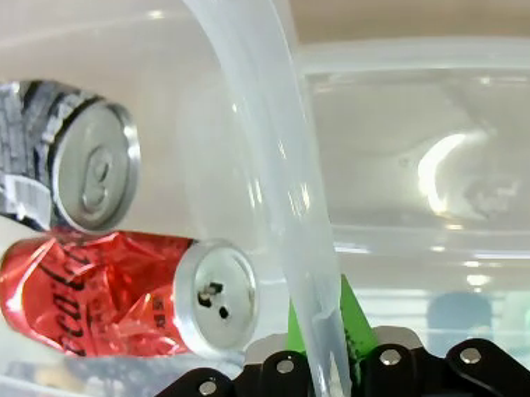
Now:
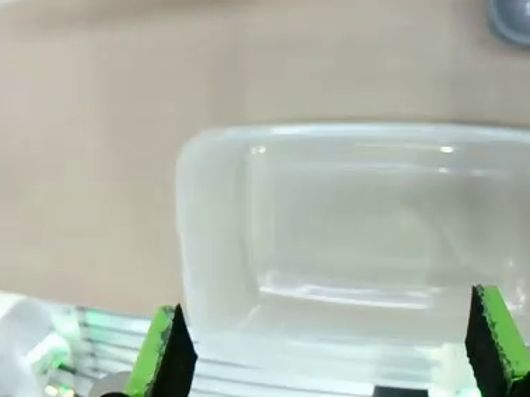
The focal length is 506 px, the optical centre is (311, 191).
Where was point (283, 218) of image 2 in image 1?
[332, 153]
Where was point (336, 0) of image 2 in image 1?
out of view
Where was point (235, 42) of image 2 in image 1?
out of view
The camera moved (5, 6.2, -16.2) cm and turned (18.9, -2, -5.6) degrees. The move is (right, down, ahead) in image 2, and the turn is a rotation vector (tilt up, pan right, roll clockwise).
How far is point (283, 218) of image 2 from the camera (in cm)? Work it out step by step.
In image 1: (332, 153)
Lens distortion: small
Without the rotation = (332, 153) rotated by (-18.9, 2, 5.6) degrees = (346, 326)
Parallax in y = 326 - 218 = 108 px
Pixels from centre = 326 - 191 = 135 px
Depth = (focal length * move down - pixels from centre * move ahead) / parallax = (506 * 6.2 - 135 * (-16.2)) / 108 = (3137.2 - (-2187)) / 108 = 5324.2 / 108 = 49.3 cm
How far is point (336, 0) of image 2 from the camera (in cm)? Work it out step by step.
In image 1: out of view, so can't triangulate
Depth: about 43.6 cm
